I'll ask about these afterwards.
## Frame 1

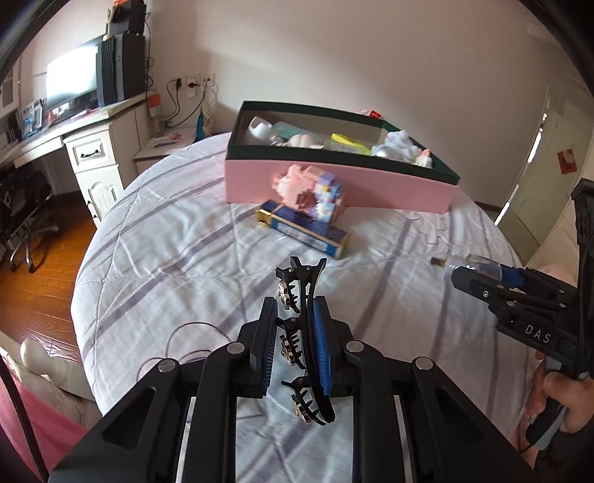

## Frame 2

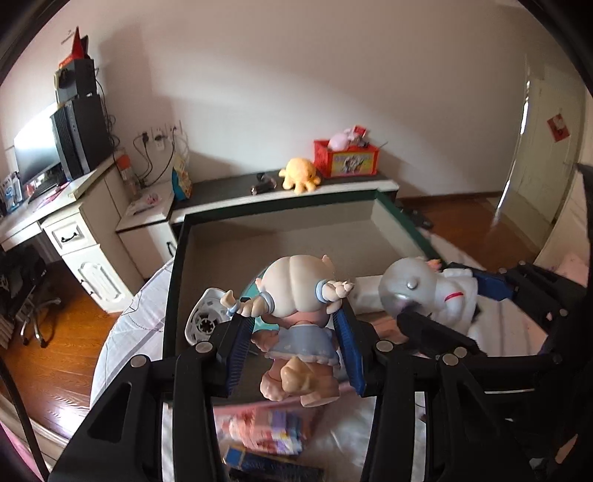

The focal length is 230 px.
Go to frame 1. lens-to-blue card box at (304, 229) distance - 17.8 cm
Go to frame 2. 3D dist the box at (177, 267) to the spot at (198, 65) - 114.6 cm
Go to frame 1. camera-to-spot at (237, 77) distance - 101.6 cm
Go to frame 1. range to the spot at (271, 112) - 35.4 cm
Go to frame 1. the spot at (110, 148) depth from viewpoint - 66.9 cm
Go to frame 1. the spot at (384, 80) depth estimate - 111.5 cm
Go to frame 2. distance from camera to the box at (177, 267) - 21.4 cm
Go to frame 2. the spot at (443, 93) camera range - 115.0 cm
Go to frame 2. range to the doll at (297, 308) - 9.8 cm
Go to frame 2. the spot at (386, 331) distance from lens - 16.3 cm
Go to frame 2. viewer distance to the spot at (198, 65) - 80.7 cm
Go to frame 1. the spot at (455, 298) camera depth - 16.0 cm
